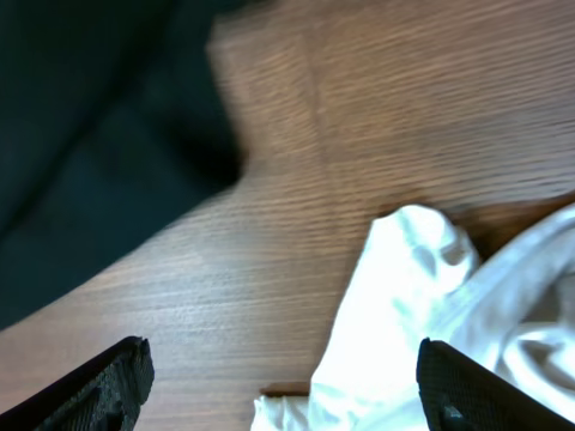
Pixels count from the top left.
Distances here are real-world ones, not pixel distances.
point-to-point distance pixel (388, 211)–pixel (67, 189) - 16.6 centimeters
direct distance pixel (460, 128)–pixel (345, 52) - 5.8 centimeters
pixel (55, 129) depth estimate - 18.7 centimeters
pixel (388, 211) vs pixel (356, 83) nearer camera - pixel (356, 83)
Distance (pixel (55, 129), pixel (356, 83)) - 14.5 centimeters
pixel (67, 189) camera distance - 20.3 centimeters
pixel (28, 259) observed depth - 22.9 centimeters
pixel (460, 128) depth value - 16.4 centimeters
